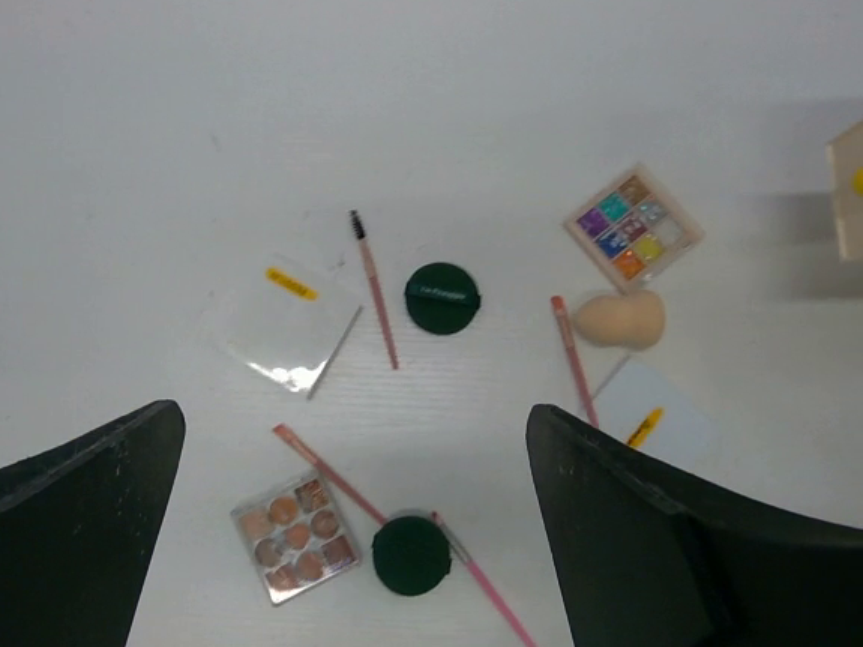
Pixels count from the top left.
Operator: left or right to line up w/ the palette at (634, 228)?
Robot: right
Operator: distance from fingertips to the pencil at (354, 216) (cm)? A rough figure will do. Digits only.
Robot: 30
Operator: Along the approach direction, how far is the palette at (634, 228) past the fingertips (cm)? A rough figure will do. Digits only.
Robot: 25
